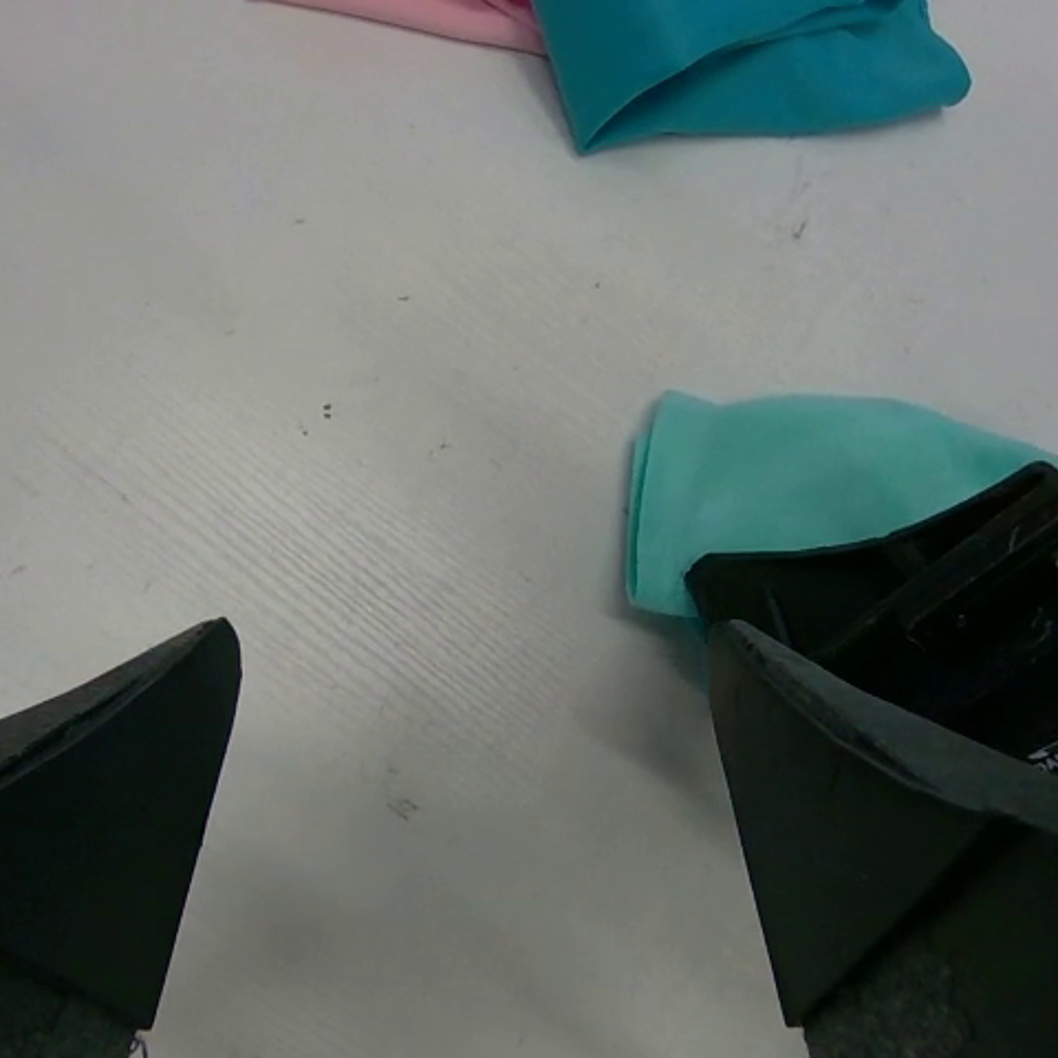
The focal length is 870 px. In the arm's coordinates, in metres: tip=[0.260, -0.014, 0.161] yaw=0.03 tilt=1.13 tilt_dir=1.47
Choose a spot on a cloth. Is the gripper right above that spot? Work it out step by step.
Cloth: pixel (649, 67)
Where the gripper would land: (378, 683)
Offset right in the image: about 0.079 m
Offset up in the image: about 0.213 m
Image right, in the arm's axes = (cos(yaw), sin(yaw)) = (cos(0.03), sin(0.03)) = (1.000, 0.030)
Image up, in the arm's axes = (-sin(yaw), cos(yaw)) = (-0.030, 1.000)
Move = offset right * image right + offset up * image up = 0.079 * (1.000, 0.030) + 0.213 * (-0.030, 1.000) = (0.073, 0.215) m
New position = tip + move = (0.260, -0.014) + (0.073, 0.215) = (0.333, 0.201) m
Length of the move = sqrt(0.073^2 + 0.215^2) = 0.227 m
Lined up (within 0.02 m)? 0.227 >= 0.02, so no
